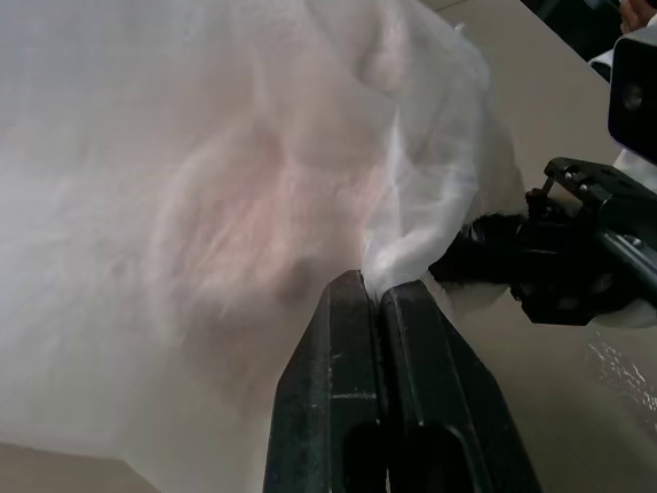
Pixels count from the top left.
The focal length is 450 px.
Any pinkish mass in view? (yes/no)
Answer:
Yes
Estimate depth: the surface at (416, 257). In mm, please.
Answer:
87 mm
I want to know how far the surface at (199, 293) is from the surface at (324, 120). In mm, please.
Answer:
51 mm
